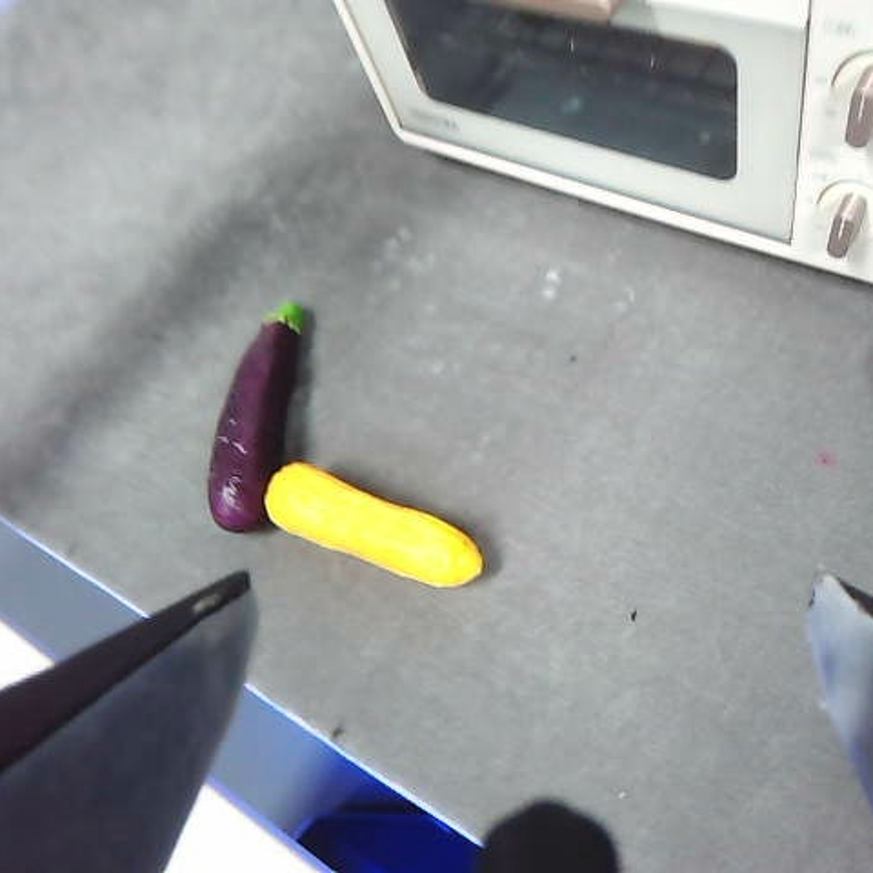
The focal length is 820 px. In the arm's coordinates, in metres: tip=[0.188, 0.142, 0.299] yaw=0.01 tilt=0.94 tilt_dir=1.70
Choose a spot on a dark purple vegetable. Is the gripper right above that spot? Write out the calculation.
Dark purple vegetable: at (251, 426)
Going straight down, the gripper lands at: (627, 824)
Offset right in the image ≈ -0.207 m
Offset up in the image ≈ 0.209 m
Image right, in the arm's axes = (cos(yaw), sin(yaw)) = (cos(0.01), sin(0.01)) = (1.000, 0.010)
Image up, in the arm's axes = (-sin(yaw), cos(yaw)) = (-0.010, 1.000)
Move = offset right * image right + offset up * image up = -0.207 * (1.000, 0.010) + 0.209 * (-0.010, 1.000) = (-0.209, 0.207) m
New position = tip + move = (0.188, 0.142) + (-0.209, 0.207) = (-0.021, 0.349) m
Length of the move = sqrt((-0.209)^2 + 0.207^2) = 0.294 m
Lined up (within 0.02 m)? 0.294 >= 0.02, so no
